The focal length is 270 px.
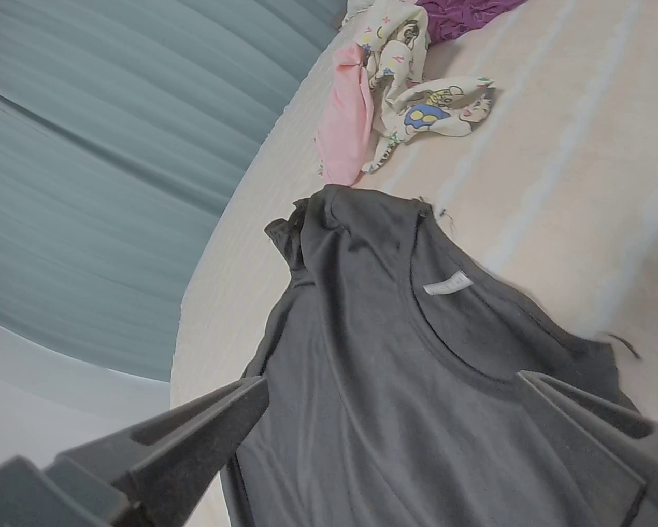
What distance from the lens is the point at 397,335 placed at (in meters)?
0.21

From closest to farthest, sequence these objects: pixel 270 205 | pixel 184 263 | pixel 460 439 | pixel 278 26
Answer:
pixel 460 439 < pixel 270 205 < pixel 278 26 < pixel 184 263

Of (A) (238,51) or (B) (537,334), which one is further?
(A) (238,51)

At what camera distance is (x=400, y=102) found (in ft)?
0.82

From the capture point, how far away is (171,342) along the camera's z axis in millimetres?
2048

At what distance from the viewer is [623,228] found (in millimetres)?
95

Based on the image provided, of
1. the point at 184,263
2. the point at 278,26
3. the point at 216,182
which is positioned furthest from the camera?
the point at 184,263

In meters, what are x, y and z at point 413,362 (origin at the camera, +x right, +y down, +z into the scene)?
(0.060, 0.074, 0.187)

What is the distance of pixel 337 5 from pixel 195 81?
87.6cm

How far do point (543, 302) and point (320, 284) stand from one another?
223mm

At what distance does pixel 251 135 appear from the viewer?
1.42m

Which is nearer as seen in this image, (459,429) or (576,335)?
(576,335)

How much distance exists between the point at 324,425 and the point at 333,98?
0.37m

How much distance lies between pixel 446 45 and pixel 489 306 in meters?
0.38

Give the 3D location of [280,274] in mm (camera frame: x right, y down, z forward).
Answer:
(-80, 19, 446)

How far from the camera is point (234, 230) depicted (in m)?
0.88

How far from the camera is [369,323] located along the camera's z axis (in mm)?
235

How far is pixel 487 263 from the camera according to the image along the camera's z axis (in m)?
0.17

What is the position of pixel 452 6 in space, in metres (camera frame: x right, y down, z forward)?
(0.149, -0.347, 0.242)

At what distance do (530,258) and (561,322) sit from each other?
0.05 metres

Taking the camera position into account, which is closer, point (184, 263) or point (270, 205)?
point (270, 205)

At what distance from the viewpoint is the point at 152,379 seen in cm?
218.1

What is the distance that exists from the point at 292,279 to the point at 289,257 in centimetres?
3.1
